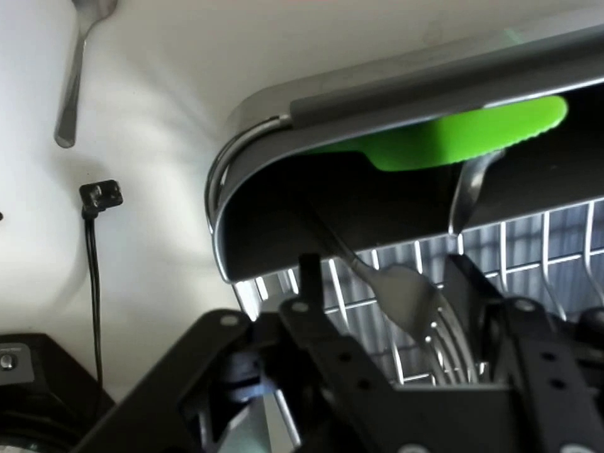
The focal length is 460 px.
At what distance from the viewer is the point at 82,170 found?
0.333 m

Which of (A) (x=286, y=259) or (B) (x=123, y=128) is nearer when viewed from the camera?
(A) (x=286, y=259)

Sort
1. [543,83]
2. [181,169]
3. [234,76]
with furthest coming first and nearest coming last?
[181,169] → [234,76] → [543,83]

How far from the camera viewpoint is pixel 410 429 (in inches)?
2.90

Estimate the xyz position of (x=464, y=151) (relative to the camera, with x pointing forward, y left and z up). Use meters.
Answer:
(0.172, -0.060, 0.028)

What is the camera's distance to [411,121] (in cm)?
17.0

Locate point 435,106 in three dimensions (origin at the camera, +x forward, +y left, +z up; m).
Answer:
(0.175, -0.050, 0.046)

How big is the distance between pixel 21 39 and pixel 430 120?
0.262 meters

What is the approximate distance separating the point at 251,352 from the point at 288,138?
10.1 centimetres

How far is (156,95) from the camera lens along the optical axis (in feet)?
1.021

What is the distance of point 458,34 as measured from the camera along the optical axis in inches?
12.04

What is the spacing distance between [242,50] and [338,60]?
0.210 feet

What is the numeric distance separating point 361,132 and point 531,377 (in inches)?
4.25

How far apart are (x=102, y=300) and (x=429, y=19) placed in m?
0.331

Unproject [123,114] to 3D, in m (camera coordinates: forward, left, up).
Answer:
(0.316, 0.122, 0.077)

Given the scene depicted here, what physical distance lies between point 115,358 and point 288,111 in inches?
12.67

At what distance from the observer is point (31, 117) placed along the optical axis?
1.026ft

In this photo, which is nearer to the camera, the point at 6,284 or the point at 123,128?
the point at 123,128

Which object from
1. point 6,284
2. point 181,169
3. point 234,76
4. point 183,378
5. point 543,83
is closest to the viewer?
point 183,378

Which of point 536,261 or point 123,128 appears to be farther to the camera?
point 536,261

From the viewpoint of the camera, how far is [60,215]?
1.145 ft

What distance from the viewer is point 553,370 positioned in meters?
0.092

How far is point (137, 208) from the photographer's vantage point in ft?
1.151
